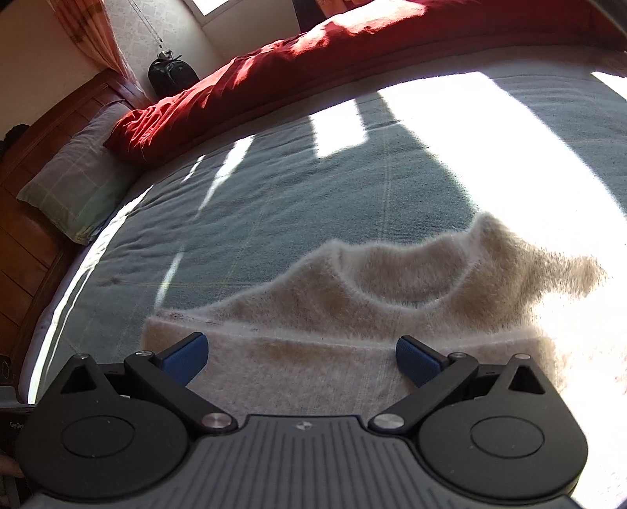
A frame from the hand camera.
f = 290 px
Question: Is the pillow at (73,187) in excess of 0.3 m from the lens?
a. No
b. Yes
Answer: b

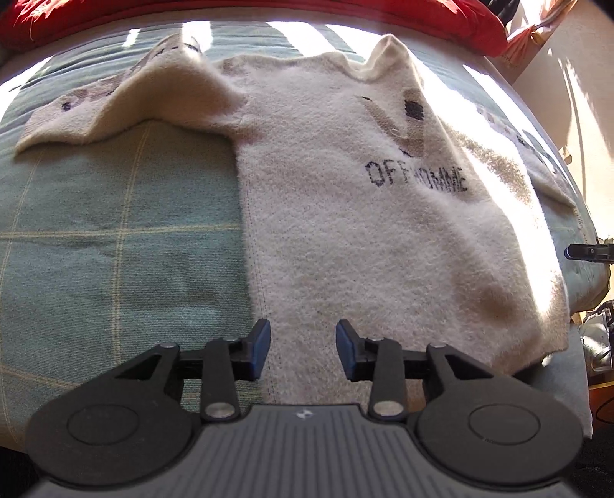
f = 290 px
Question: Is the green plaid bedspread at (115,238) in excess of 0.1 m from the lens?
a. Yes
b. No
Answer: a

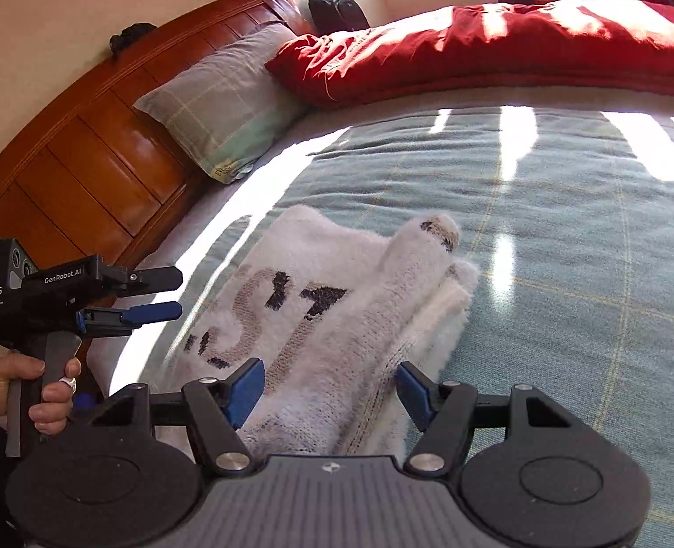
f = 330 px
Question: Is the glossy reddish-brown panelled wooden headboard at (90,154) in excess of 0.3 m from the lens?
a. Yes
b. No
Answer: a

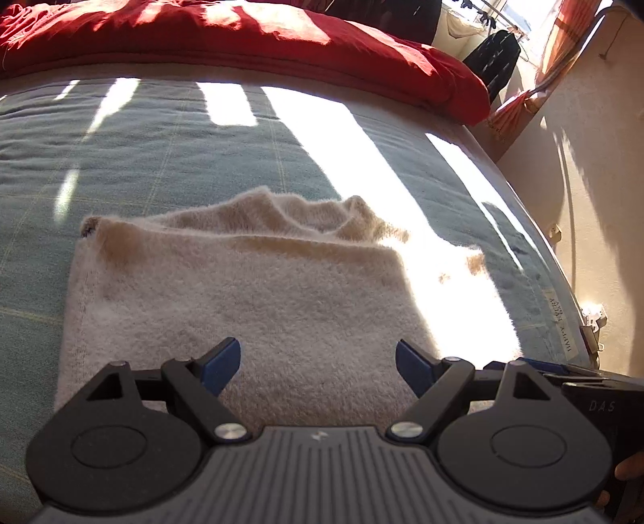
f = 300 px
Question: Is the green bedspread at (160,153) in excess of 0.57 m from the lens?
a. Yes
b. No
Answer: b

